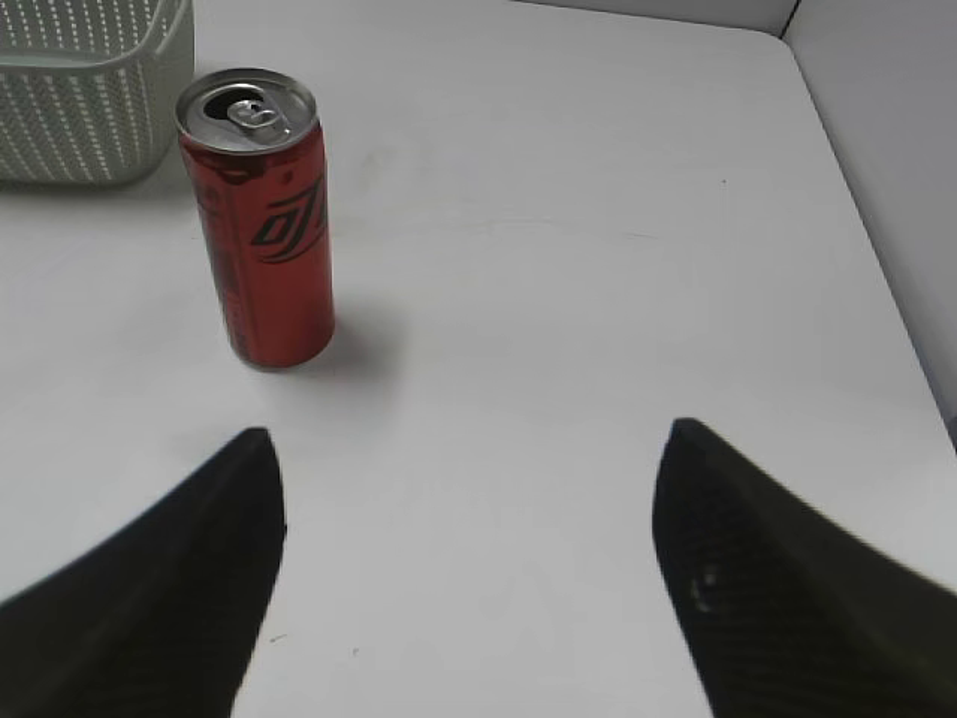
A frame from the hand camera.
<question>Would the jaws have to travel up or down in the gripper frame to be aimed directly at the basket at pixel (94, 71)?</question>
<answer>up</answer>
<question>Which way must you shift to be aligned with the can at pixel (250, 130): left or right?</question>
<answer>left</answer>
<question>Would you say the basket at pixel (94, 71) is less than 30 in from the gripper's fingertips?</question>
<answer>Yes.</answer>
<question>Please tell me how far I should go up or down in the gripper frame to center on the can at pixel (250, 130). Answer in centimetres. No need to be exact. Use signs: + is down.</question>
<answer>-3</answer>
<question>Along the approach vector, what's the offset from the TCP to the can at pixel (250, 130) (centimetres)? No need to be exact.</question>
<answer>19</answer>
